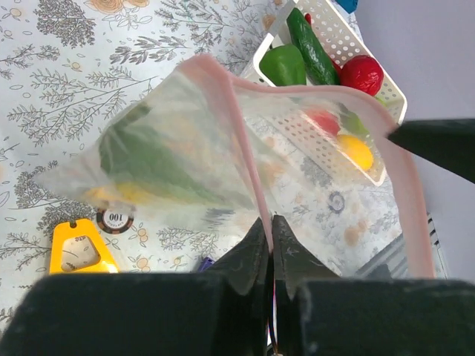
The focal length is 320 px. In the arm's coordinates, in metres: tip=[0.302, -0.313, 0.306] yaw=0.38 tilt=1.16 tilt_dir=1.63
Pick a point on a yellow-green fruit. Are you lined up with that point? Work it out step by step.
Yellow-green fruit: pixel (354, 152)
Where the gripper would land, going straight down: (129, 232)
Gap right in the image: about 0.308 m
Gap up in the image: about 0.130 m
Image right, in the arm's axes = (cos(yaw), sin(yaw)) = (cos(0.38), sin(0.38)) = (0.929, 0.371)
Image up, in the arm's axes = (-sin(yaw), cos(yaw)) = (-0.371, 0.929)
Move = gap right * image right + gap up * image up = 0.308 * (0.929, 0.371) + 0.130 * (-0.371, 0.929) = (0.238, 0.235) m
New position = tip + move = (0.302, -0.313) + (0.238, 0.235) = (0.540, -0.078) m
Length of the move = sqrt(0.238^2 + 0.235^2) = 0.334 m
Lined up (within 0.02 m)? 0.334 >= 0.02, so no
